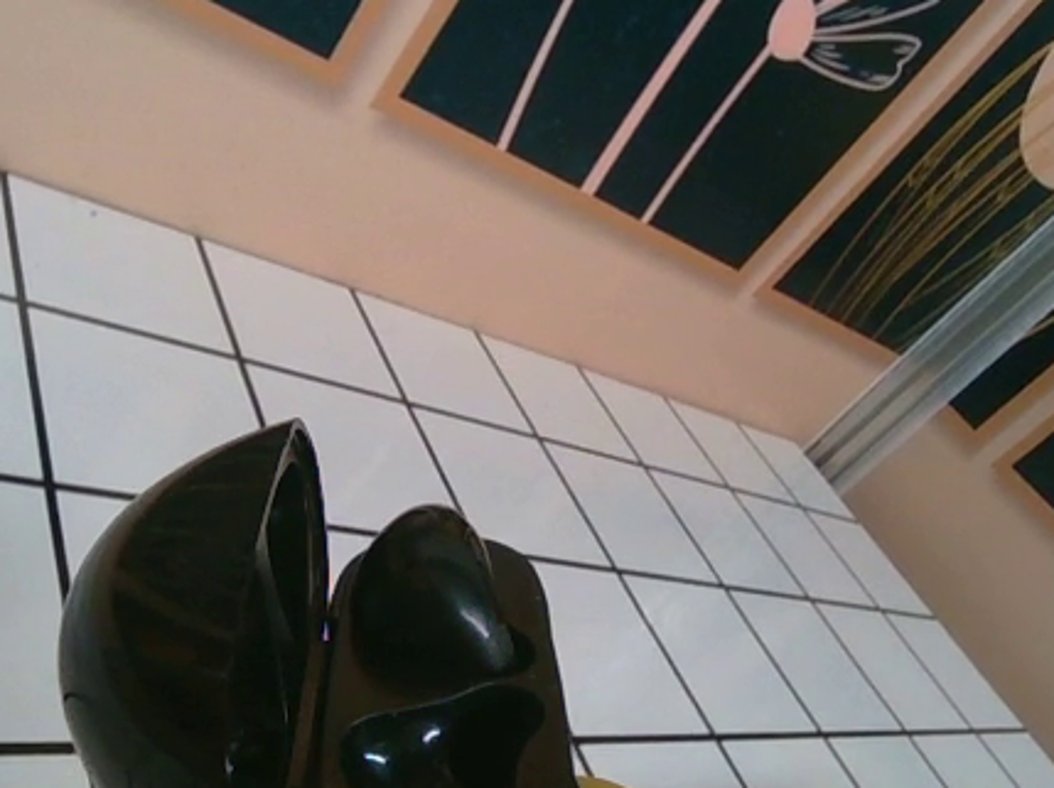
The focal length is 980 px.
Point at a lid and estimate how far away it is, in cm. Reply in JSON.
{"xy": [190, 649], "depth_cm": 7.1}
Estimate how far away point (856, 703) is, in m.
0.566
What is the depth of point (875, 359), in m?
0.828
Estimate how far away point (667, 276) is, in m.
0.659
